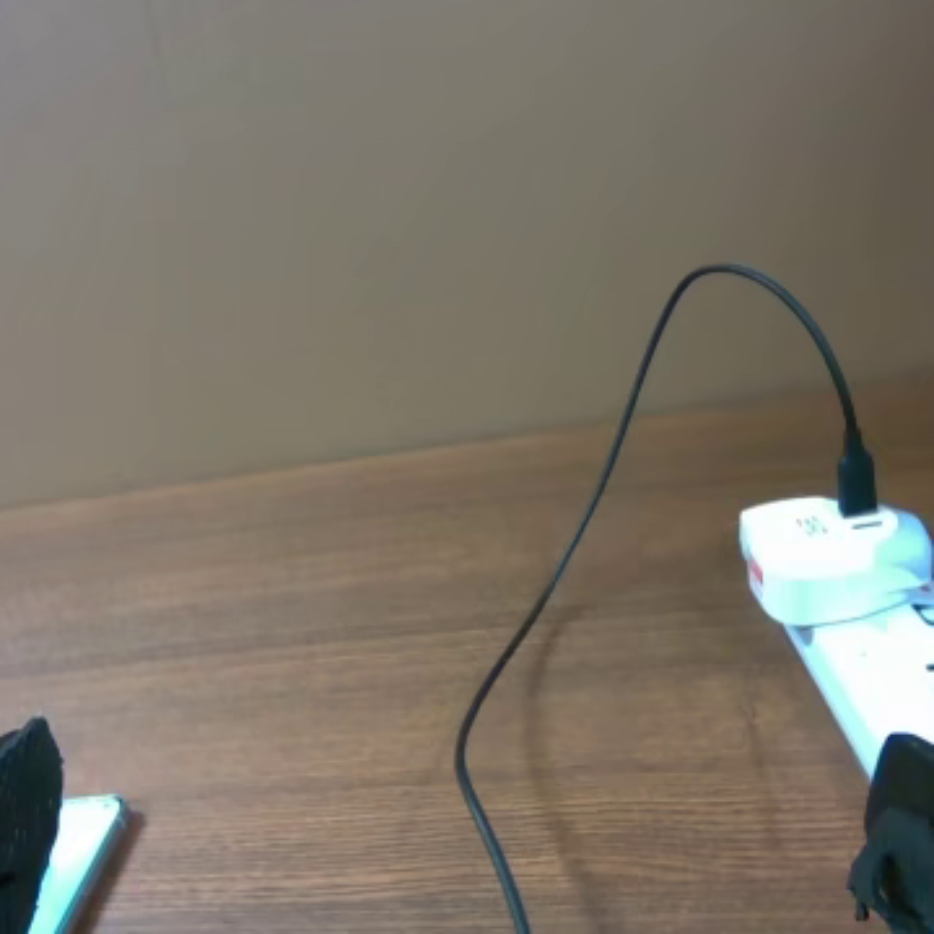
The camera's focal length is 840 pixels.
For a straight-on approach to the phone, what lateral and vertical repositioning does the gripper need first in mm?
=> left 154, then down 205
The phone: how far in front of the fingers, along the direction the hand points in mm? Just the number.
=> 182
